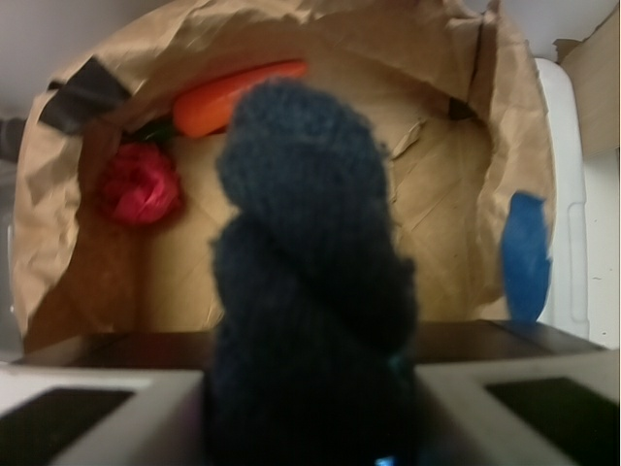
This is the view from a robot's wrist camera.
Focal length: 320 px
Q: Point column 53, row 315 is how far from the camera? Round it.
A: Approximately 13cm
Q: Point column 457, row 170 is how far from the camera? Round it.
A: Approximately 21cm
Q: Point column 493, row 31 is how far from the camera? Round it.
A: Approximately 11cm
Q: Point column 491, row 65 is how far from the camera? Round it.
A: Approximately 12cm
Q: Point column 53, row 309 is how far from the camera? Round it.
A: Approximately 13cm
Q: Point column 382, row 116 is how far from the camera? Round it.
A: Approximately 22cm
